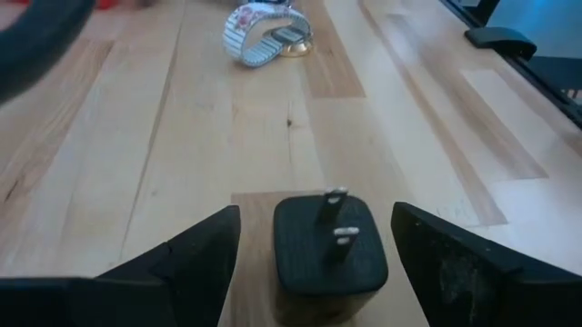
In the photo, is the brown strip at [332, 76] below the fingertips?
No
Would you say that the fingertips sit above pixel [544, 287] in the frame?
Yes
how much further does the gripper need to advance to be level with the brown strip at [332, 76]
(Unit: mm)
About 126 mm
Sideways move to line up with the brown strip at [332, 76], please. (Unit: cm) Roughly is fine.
Right 2 cm
